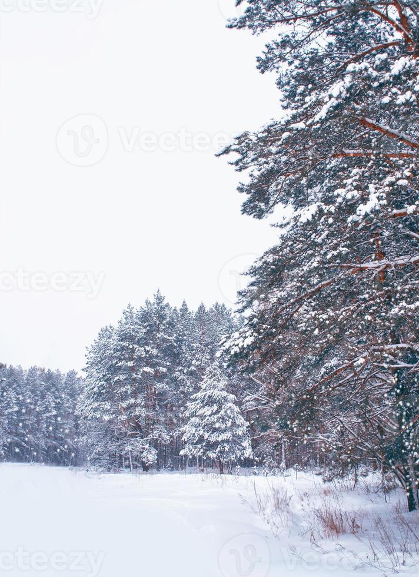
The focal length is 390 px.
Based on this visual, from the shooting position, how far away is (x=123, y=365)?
102ft

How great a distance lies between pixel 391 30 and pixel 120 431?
1217 inches

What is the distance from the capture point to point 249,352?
7.39 metres

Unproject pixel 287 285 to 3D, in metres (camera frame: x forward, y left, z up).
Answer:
(8.34, -1.68, 0.06)

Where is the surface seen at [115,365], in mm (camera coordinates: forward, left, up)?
(31469, 7632, -6245)

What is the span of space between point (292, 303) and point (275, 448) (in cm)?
294

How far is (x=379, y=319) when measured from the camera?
635cm

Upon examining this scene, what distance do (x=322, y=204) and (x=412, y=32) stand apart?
308 cm

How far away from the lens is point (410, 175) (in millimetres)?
5805

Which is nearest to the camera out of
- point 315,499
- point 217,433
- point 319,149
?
point 319,149

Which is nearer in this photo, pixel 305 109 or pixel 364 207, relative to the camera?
pixel 364 207

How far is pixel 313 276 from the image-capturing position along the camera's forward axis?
7.02 metres

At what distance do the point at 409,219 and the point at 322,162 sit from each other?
2.12 metres

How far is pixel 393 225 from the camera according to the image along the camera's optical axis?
21.8ft

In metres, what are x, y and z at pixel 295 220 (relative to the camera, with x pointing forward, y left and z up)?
(7.56, -1.67, 1.33)

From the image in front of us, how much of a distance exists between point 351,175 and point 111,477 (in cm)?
2163

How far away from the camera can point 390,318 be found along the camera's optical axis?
6.14 m

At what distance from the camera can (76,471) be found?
3619 centimetres

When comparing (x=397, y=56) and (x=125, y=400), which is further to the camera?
(x=125, y=400)

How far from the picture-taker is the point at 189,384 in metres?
34.4

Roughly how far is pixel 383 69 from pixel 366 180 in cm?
182

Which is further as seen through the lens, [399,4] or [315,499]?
[315,499]

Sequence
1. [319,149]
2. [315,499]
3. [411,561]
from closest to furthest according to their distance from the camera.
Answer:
[411,561] < [319,149] < [315,499]
